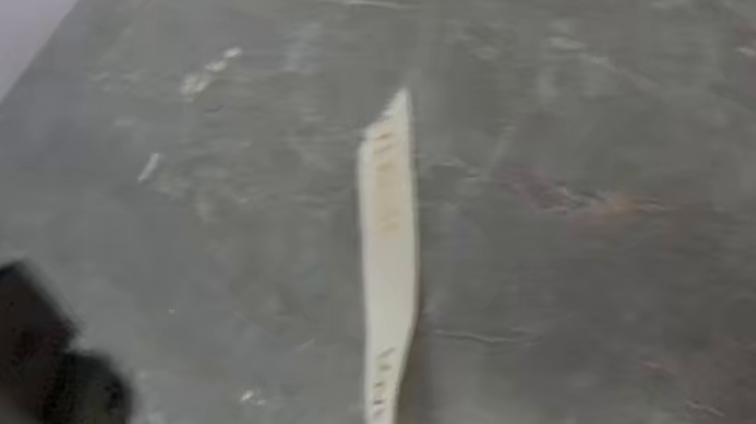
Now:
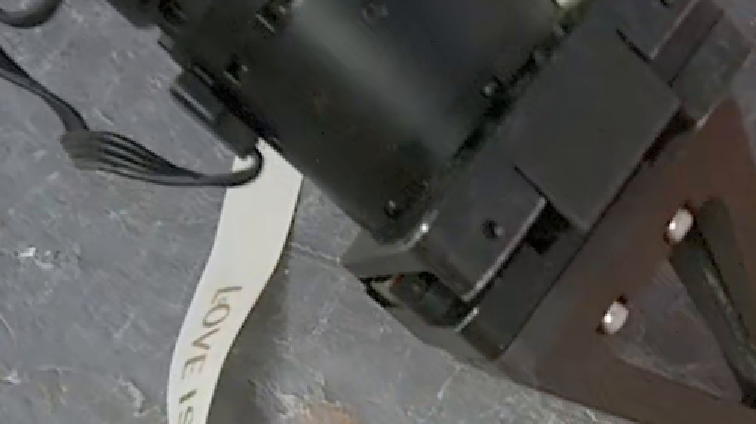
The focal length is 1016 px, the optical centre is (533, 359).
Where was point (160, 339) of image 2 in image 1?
out of view
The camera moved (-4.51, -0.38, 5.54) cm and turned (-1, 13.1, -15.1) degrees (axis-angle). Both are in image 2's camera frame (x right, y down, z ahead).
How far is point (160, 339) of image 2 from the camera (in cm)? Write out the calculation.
Match in image 1: out of view, so can't triangulate
Depth ≈ 31.3 cm
